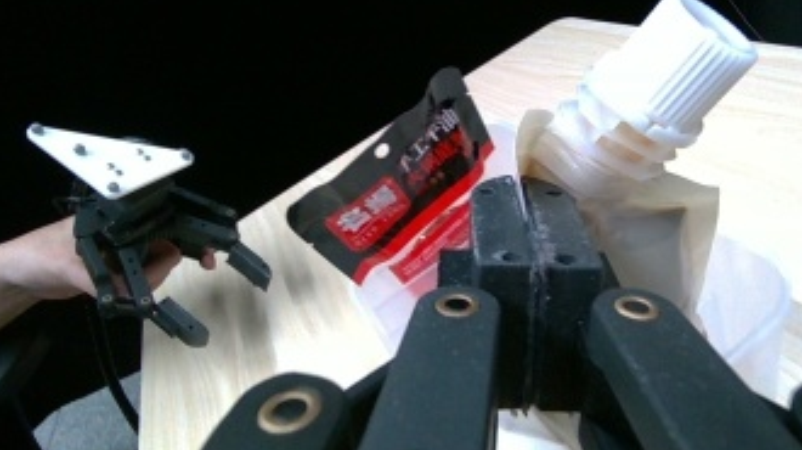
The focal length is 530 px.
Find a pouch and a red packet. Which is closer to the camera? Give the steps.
Pouch: at (642, 132), depth ≈ 9.2 cm
Red packet: at (404, 186), depth ≈ 28.5 cm
Comparison: 9.2 < 28.5
Answer: pouch
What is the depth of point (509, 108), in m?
0.562
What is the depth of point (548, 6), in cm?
132.6
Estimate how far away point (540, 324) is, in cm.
8.0
